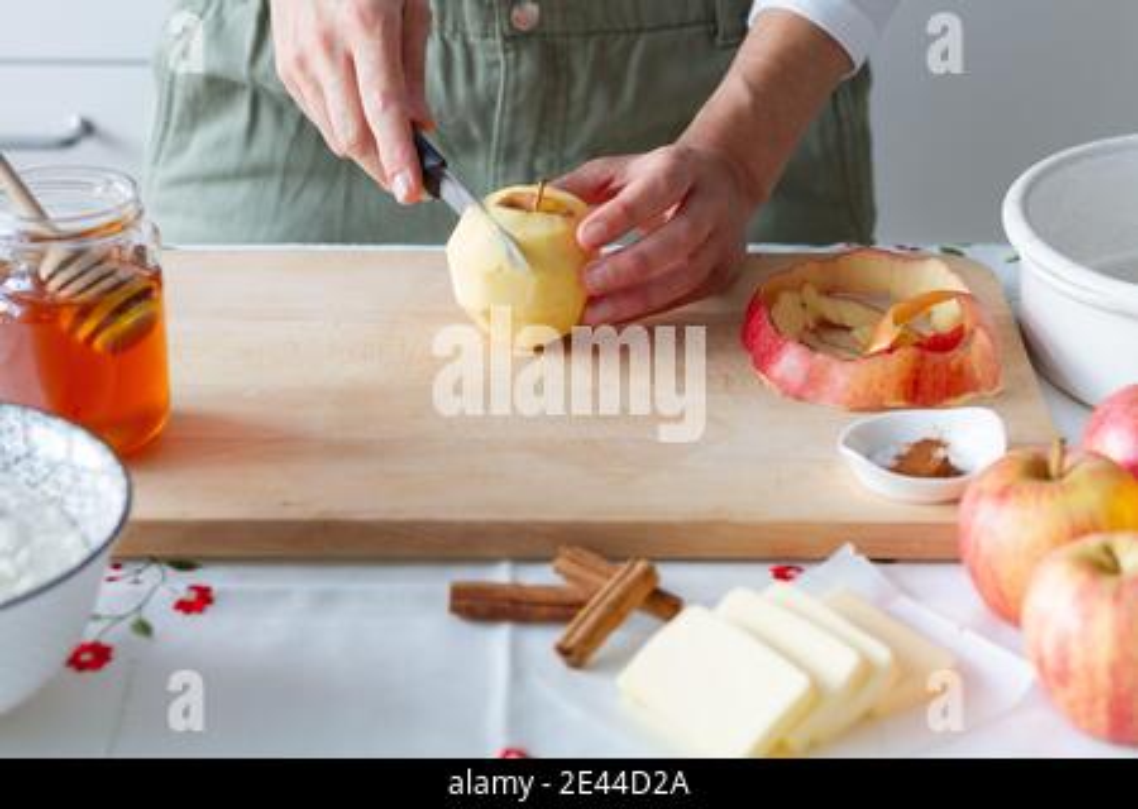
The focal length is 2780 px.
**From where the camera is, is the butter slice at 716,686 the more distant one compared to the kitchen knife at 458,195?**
No

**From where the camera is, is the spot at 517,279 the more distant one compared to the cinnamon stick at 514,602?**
Yes

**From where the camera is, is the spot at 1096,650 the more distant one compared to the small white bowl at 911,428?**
No

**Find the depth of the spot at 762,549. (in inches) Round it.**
Around 53 in

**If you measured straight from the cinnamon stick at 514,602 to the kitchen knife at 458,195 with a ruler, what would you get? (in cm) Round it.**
Around 29 cm

